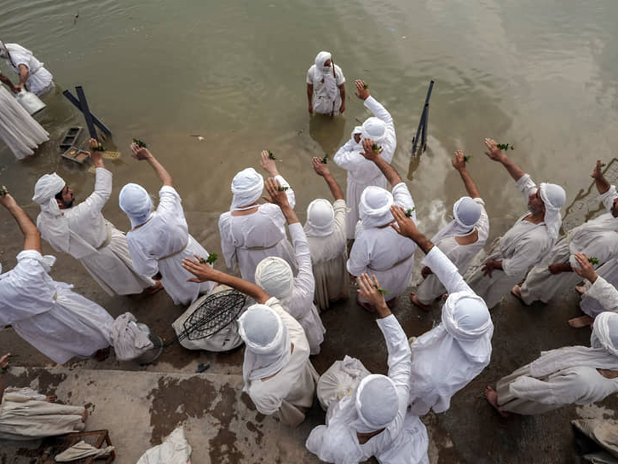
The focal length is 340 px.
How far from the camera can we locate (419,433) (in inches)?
104

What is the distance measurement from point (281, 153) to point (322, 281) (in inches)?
138

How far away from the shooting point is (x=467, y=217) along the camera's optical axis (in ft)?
10.9

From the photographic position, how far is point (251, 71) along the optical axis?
8.11 meters

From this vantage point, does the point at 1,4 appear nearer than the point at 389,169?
No

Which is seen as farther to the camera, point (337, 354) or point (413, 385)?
point (337, 354)

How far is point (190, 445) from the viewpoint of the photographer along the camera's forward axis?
9.25 feet

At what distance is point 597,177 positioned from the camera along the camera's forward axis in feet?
13.0

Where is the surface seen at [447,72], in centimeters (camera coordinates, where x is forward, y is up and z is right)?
(791, 366, 317)

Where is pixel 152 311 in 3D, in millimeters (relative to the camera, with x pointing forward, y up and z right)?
(4518, -1067, -2102)

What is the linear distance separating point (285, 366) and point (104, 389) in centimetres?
197

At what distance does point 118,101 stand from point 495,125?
320 inches

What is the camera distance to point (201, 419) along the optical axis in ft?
9.71

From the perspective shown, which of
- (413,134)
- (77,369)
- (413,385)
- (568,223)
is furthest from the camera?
(413,134)

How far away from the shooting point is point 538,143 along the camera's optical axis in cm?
658

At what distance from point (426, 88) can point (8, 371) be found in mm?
8389

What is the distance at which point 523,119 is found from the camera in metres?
7.00

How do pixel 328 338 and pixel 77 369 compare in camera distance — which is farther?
pixel 328 338

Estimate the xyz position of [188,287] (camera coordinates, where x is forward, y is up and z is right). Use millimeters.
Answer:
(4113, -668, -1463)

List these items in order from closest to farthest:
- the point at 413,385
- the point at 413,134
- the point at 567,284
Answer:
the point at 413,385 < the point at 567,284 < the point at 413,134

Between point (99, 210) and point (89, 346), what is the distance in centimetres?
152

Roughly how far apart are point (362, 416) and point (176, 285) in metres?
2.80

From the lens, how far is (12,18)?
933 cm
